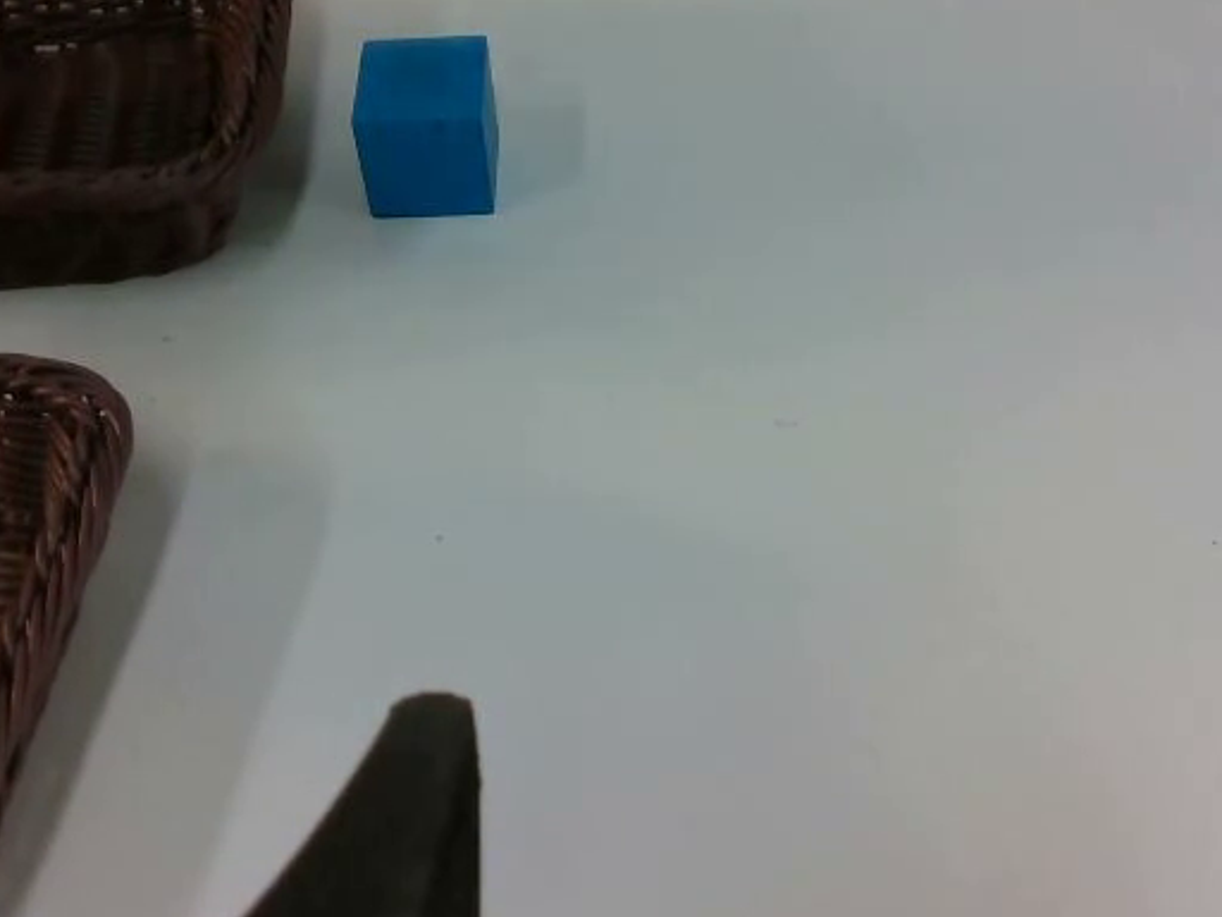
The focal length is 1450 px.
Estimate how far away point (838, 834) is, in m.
0.40
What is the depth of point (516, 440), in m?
0.50
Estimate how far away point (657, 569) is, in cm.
45.9
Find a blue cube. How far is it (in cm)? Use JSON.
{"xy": [426, 108], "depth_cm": 53.6}
